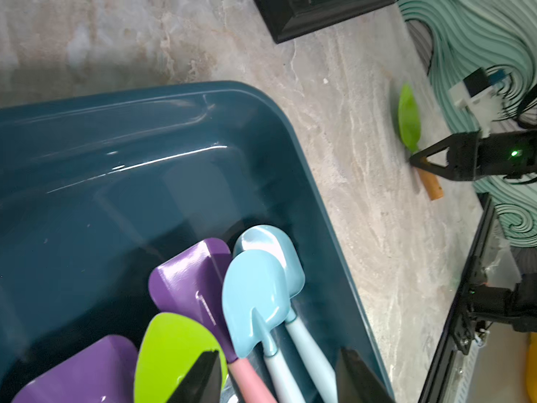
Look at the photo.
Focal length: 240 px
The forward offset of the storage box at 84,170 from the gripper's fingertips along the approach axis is 10.9 centimeters.
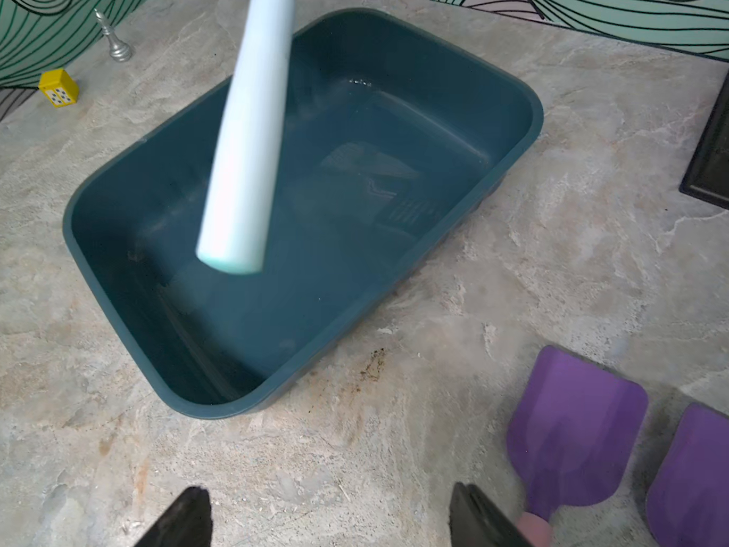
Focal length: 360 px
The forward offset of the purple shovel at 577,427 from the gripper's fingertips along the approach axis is 11.3 centimeters.
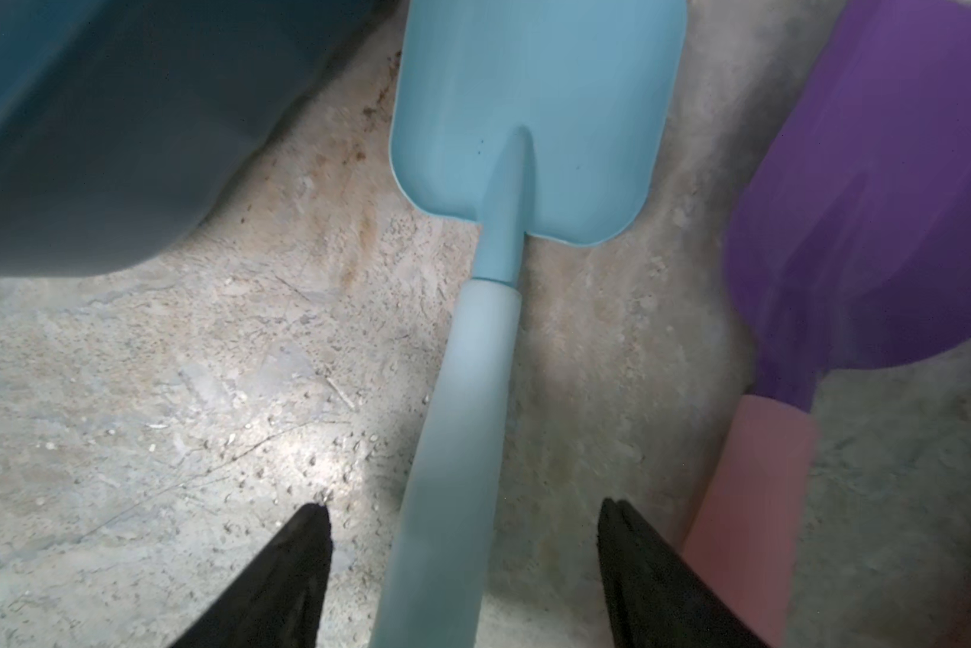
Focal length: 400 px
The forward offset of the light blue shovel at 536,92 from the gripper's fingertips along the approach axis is 6.7 centimeters.
